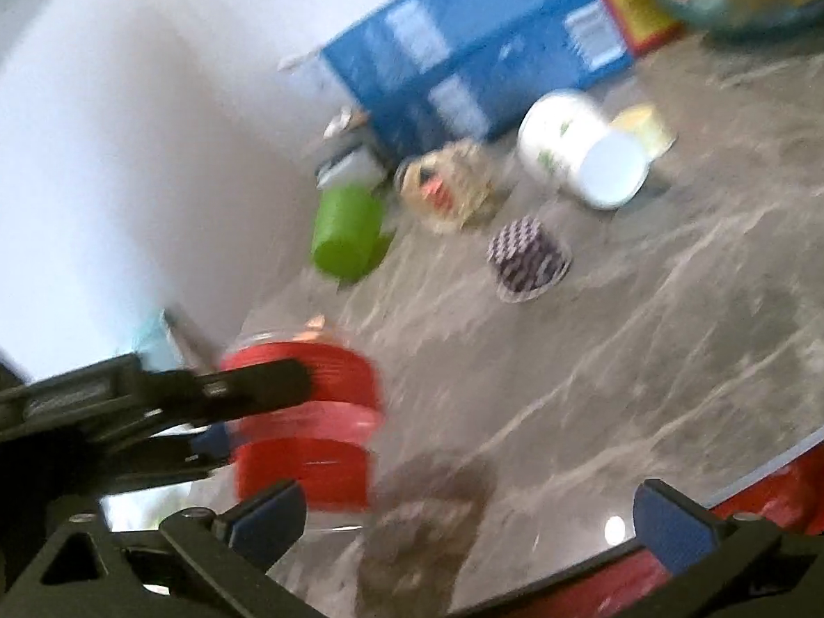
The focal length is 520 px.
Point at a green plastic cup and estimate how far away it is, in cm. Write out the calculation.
Location: (346, 224)
Opposite edges: (314, 226), (379, 237)
Apparent span = √((379 - 314)² + (237 - 226)²) = 66 px
Real span ≈ 6.5 cm
Depth = focal length · real span / apparent span = 520 · 6.5 / 66 = 51.2 cm
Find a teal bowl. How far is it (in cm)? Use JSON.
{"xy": [772, 8], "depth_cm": 31.7}
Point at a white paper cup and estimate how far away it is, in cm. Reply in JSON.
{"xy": [567, 143], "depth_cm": 30.5}
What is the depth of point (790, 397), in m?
0.169
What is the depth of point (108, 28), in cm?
56.2
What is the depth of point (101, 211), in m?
0.742
